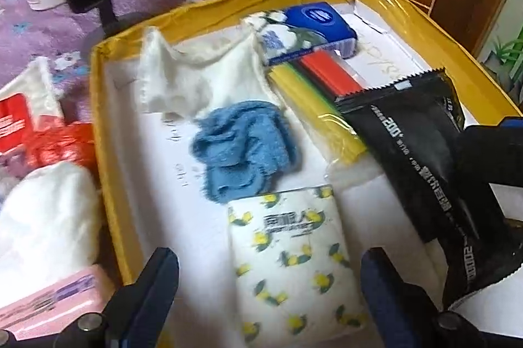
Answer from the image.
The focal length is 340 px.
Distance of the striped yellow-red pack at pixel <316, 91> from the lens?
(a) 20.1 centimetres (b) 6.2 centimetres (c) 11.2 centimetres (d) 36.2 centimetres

a

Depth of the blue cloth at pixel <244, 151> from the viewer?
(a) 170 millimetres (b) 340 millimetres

a

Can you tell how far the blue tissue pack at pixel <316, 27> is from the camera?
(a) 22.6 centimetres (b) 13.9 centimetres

a

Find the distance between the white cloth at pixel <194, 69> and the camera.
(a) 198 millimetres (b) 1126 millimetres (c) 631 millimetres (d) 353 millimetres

a

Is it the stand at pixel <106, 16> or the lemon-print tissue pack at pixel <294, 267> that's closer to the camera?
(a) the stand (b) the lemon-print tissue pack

b

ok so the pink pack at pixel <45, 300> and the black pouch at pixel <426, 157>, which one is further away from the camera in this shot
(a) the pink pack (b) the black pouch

b

